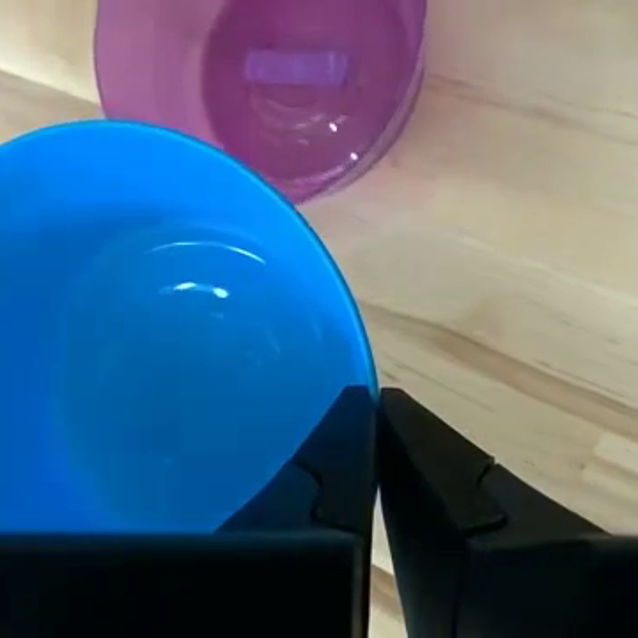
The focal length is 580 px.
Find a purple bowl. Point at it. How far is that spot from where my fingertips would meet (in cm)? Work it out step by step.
Where the fingertips would meet: pixel (380, 426), depth ≈ 11.0 cm
Purple bowl: pixel (280, 78), depth ≈ 22.2 cm
Forward = object depth − fingertip depth = 22.2 − 11.0 = 11.2 cm
Right of the fingertips ≈ -2.8 cm
Down from the fingertips ≈ -11.5 cm
Straight-line distance = √(forward² + right² + down²) = √(11.2² + (-2.8)² + (-11.5)²) = 16.3 cm
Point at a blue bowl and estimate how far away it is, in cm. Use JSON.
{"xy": [119, 346], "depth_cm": 15.2}
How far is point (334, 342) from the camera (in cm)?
13.0
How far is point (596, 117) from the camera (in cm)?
18.4
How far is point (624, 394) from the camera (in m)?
0.19
